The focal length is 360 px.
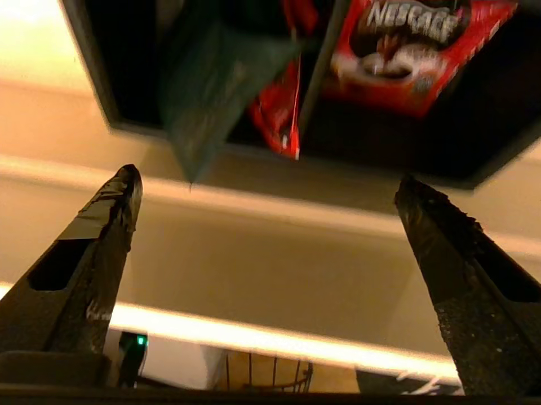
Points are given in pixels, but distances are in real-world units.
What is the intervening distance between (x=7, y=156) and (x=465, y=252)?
203mm

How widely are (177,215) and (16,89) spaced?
13.6 cm

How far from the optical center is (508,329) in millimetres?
82

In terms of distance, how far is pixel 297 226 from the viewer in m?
0.18

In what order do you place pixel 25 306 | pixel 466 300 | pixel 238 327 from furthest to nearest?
1. pixel 238 327
2. pixel 466 300
3. pixel 25 306

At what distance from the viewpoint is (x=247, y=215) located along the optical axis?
0.600 feet

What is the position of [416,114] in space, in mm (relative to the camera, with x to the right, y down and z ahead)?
(74, -45, 191)

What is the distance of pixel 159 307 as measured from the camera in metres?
0.14

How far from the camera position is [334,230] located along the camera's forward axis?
7.37 inches

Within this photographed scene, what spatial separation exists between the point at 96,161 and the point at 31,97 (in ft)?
0.24

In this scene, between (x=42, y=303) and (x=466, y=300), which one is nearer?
(x=42, y=303)

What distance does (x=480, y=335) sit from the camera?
9.1 cm

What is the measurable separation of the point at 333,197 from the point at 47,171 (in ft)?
0.48

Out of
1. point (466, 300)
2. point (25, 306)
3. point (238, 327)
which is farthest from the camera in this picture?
point (238, 327)

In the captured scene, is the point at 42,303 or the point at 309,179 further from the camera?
the point at 309,179

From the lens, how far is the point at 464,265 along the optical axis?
9.7 cm

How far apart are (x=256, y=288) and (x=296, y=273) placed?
21mm

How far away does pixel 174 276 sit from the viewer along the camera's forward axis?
15.3cm

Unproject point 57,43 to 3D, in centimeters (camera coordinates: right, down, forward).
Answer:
(-12.0, -9.0, 19.0)

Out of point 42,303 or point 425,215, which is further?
point 425,215

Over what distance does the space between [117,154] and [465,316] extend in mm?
168

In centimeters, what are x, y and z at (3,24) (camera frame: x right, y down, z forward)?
(-14.8, -9.9, 18.4)

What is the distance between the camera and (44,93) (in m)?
0.21
